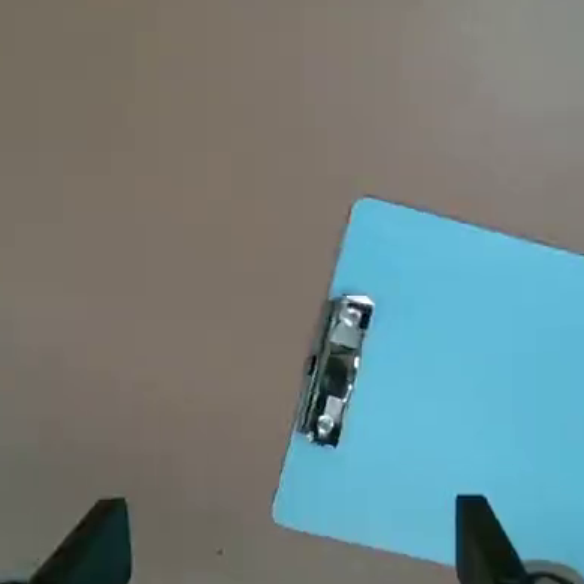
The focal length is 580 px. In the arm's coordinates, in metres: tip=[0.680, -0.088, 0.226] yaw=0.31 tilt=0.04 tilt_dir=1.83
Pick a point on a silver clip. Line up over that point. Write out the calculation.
Silver clip: pixel (332, 364)
Going straight down, the gripper lands at: (316, 357)
Offset right in the picture: about 0.010 m
Offset up in the picture: about -0.004 m
Picture right, in the arm's axes = (cos(yaw), sin(yaw)) = (cos(0.31), sin(0.31)) = (0.952, 0.305)
Picture up, in the arm's axes = (-sin(yaw), cos(yaw)) = (-0.305, 0.952)
Move = offset right * picture right + offset up * picture up = 0.010 * (0.952, 0.305) + (-0.004) * (-0.305, 0.952) = (0.011, -0.001) m
New position = tip + move = (0.680, -0.088) + (0.011, -0.001) = (0.691, -0.089) m
Length of the move = sqrt(0.011^2 + (-0.001)^2) = 0.011 m
Already lined up (within 0.02 m)? 0.011 < 0.02, so yes
